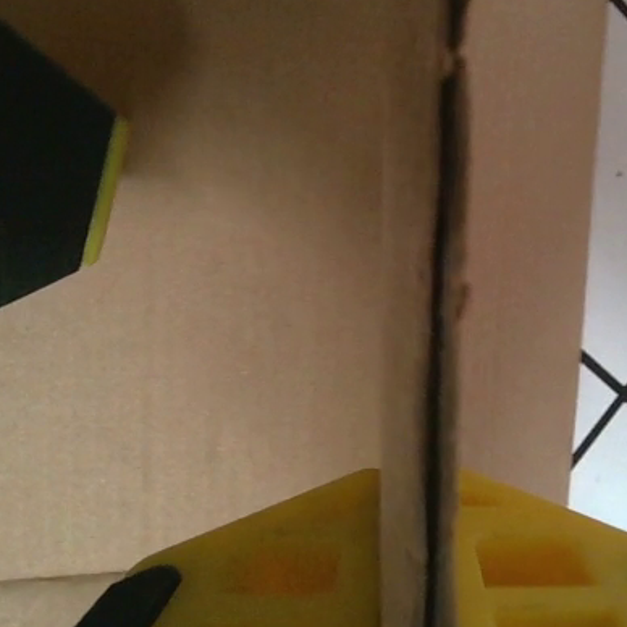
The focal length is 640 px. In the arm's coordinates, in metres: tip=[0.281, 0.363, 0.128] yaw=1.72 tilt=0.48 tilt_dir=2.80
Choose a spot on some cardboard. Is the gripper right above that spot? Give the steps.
Cardboard: at (235, 361)
Going straight down, the gripper lands at: (319, 359)
Offset right in the image: about -0.026 m
Offset up in the image: about 0.001 m
Image right, in the arm's axes = (cos(yaw), sin(yaw)) = (cos(1.72), sin(1.72)) = (-0.149, 0.989)
Image up, in the arm's axes = (-sin(yaw), cos(yaw)) = (-0.989, -0.149)
Move = offset right * image right + offset up * image up = -0.026 * (-0.149, 0.989) + 0.001 * (-0.989, -0.149) = (0.003, -0.026) m
Goal = tip + move = (0.281, 0.363) + (0.003, -0.026) = (0.284, 0.337) m
Distance to move = sqrt(0.003^2 + (-0.026)^2) = 0.026 m
Lined up (within 0.02 m)? 0.026 >= 0.02, so no
